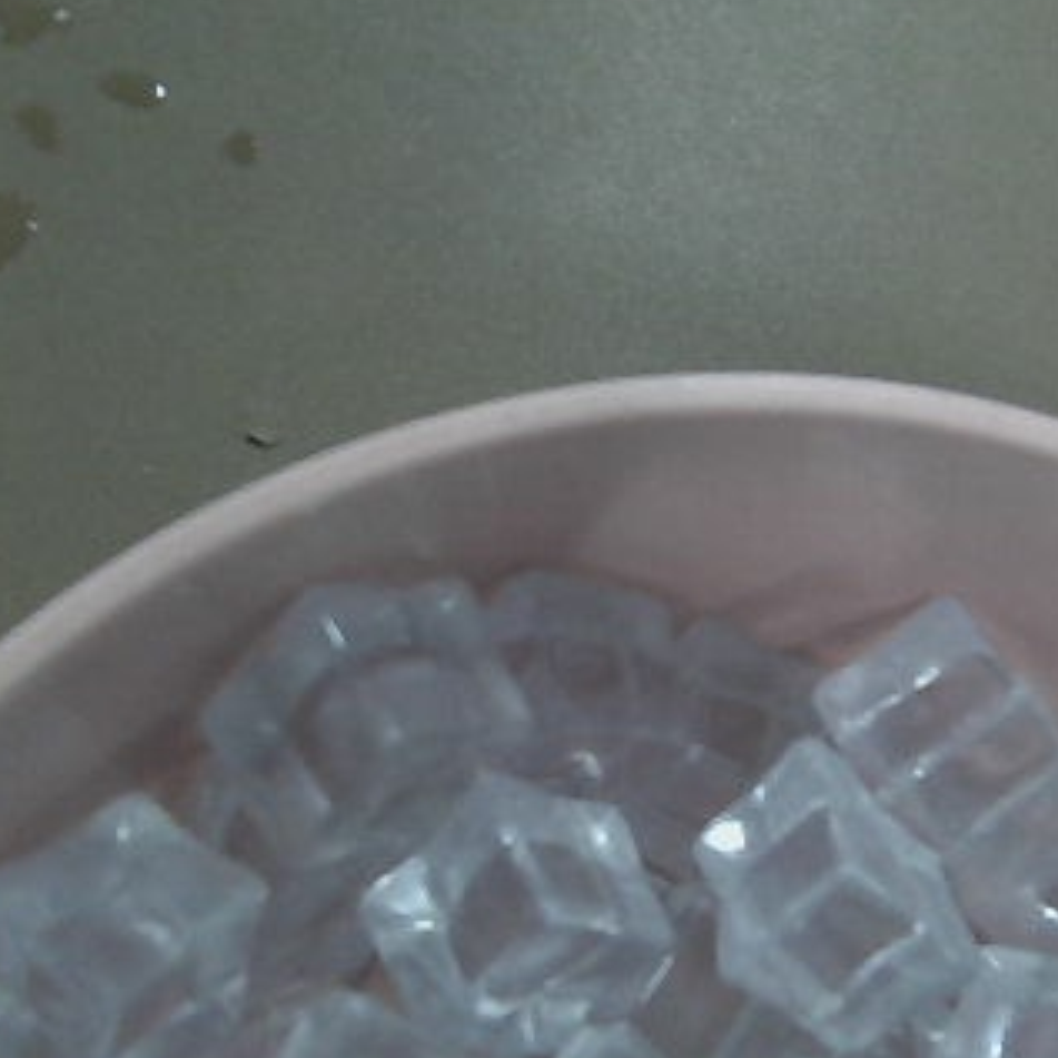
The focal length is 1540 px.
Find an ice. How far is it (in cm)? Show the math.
Location: (839, 929)
Edges: (728, 811), (923, 1013)
Span in pixels = √((923 − 728)² + (1013 − 811)²) = 281 px
True span ≈ 3.1 cm
Distance from the camera = focal length × true span / span in pixels = 1540 × 3.1 / 281 = 17.0 cm
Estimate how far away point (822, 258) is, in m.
0.243
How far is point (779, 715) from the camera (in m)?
0.171
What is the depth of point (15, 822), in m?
0.144
